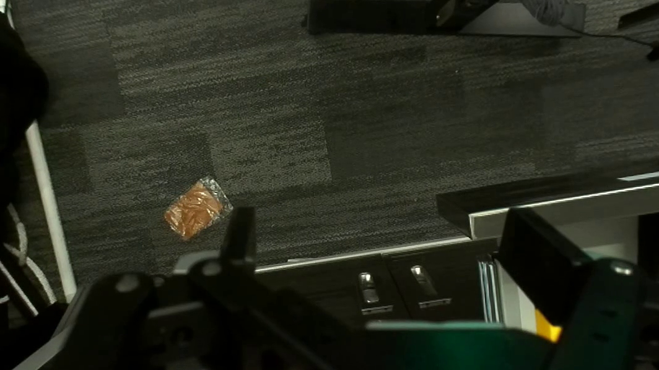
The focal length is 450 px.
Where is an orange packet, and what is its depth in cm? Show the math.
Location: (194, 210)
Edges: (169, 225), (223, 191)
Size in the image = √((223 - 169)² + (225 - 191)²) = 64 px
True size ≈ 18.4 cm
Depth = focal length × true size / size in the image = 450 × 18.4 / 64 = 129.4 cm
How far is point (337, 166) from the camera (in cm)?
119.7
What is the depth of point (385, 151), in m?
1.180
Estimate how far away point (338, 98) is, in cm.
116.8
